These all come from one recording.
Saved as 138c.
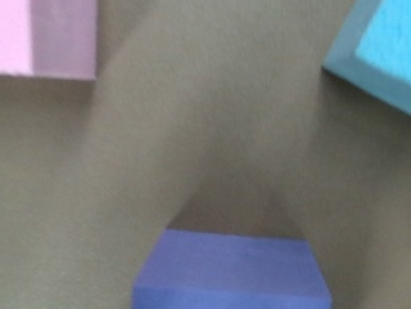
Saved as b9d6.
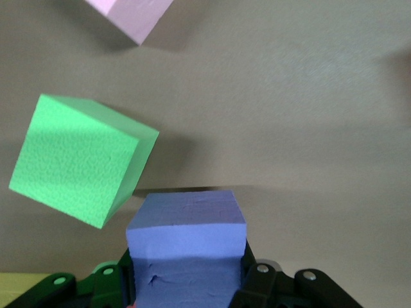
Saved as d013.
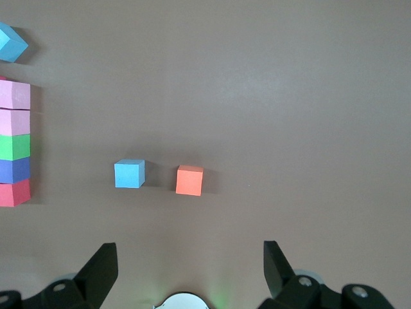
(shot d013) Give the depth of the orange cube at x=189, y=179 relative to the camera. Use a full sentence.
Measured from the camera, the orange cube at x=189, y=179 is 0.605 meters away.
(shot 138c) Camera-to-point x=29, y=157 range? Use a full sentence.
The estimated depth of point x=29, y=157 from the camera is 0.207 meters.
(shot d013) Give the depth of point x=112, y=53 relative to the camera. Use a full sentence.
Measured from the camera, point x=112, y=53 is 0.611 meters away.
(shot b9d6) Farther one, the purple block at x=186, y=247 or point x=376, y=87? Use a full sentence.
From the camera's viewpoint, the farther of the purple block at x=186, y=247 and point x=376, y=87 is point x=376, y=87.
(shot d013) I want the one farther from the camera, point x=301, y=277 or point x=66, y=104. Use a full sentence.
Between point x=301, y=277 and point x=66, y=104, the object deeper in the scene is point x=66, y=104.
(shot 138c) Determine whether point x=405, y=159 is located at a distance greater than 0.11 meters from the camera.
Yes.
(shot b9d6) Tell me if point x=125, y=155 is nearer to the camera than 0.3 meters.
Yes.
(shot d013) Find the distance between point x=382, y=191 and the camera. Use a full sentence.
Point x=382, y=191 appears at a camera distance of 0.671 meters.
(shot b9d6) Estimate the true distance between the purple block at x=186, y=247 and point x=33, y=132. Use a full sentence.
Measured in 3D, the distance from the purple block at x=186, y=247 to point x=33, y=132 is 0.106 meters.
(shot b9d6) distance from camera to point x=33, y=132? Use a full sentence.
The estimated depth of point x=33, y=132 from the camera is 0.138 meters.
